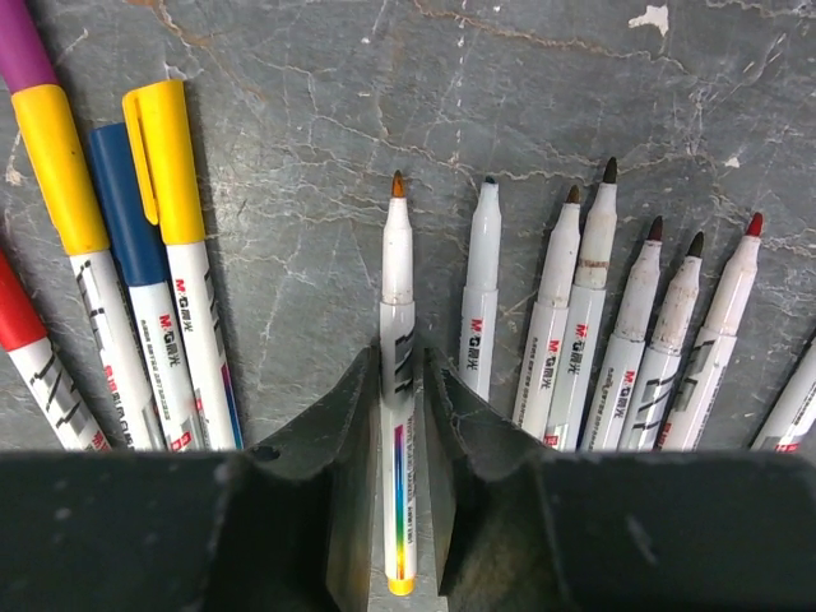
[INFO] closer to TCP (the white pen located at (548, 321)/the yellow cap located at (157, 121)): The white pen.
